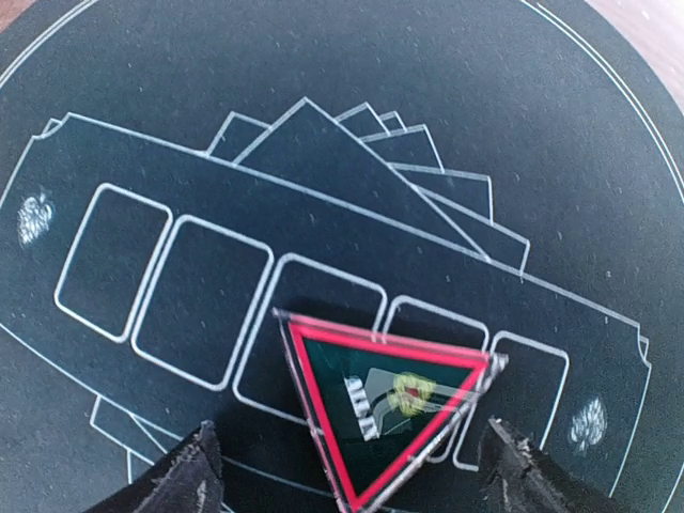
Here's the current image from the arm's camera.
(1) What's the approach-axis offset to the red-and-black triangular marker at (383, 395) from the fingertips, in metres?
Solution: 0.010 metres.
